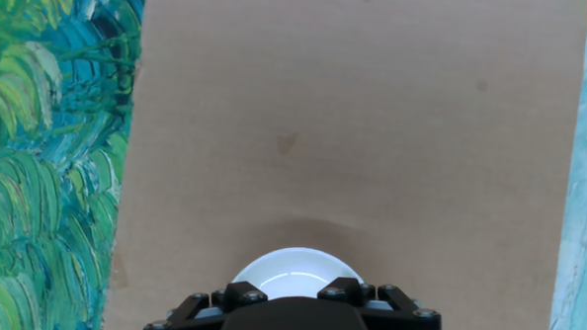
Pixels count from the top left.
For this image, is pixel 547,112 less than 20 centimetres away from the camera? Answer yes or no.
No.

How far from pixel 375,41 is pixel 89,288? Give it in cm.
25.3

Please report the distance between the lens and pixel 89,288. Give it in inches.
11.9

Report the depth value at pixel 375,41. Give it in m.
0.296

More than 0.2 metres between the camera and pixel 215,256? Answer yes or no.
Yes.

